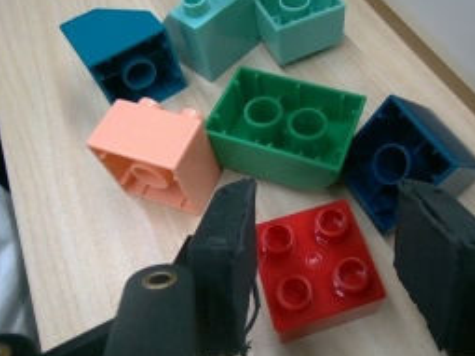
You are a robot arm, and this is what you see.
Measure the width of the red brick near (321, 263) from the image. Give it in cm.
The red brick near (321, 263): about 3.0 centimetres.
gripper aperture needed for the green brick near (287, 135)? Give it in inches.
The green brick near (287, 135): about 1.9 inches.
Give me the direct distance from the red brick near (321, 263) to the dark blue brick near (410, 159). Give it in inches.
Around 1.6 inches.
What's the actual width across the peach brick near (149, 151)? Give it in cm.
Probably around 4.3 centimetres.
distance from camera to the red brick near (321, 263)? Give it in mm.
About 117 millimetres from the camera.
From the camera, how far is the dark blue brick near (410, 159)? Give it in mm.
It's roughly 123 millimetres from the lens.
